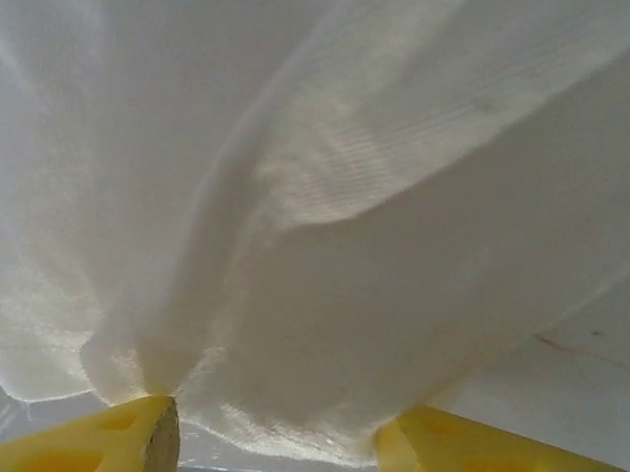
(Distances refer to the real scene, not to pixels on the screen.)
Give an estimate of the distance between the spot at pixel [63, 344] and the spot at pixel [411, 287]. A rough figure will do.
8 centimetres
Give an estimate of the distance between the spot at pixel [607, 393] and the spot at pixel [231, 360]. A rough figure will do.
7 centimetres
Give an estimate of the distance between the spot at pixel [188, 103] and the spot at pixel [361, 308]. A rough figure will do.
5 centimetres
Does the spot at pixel [63, 344] sit beyond the 6 centimetres mark from the camera? True or false?
true
depth from camera for the spot at pixel [188, 103]
A rough figure will do.
8 centimetres
Tell me the distance from the viewpoint to the spot at pixel [359, 309]. A rough figure will do.
9 centimetres
Quick one: depth of the spot at pixel [231, 360]? A rough figure will do.
10 centimetres
Find the depth of the spot at pixel [607, 393]. A rough figure will do.
10 centimetres
